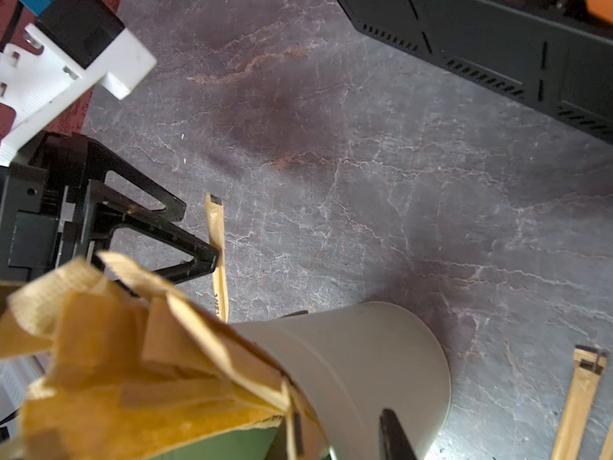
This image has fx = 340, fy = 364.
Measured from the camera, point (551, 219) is 19.9 centimetres away.
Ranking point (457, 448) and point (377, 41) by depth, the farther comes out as point (377, 41).
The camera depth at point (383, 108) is 27.5 centimetres.
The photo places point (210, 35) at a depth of 41.0 centimetres.
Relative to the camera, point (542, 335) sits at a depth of 19.5 centimetres.
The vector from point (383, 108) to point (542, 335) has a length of 19.3 centimetres.
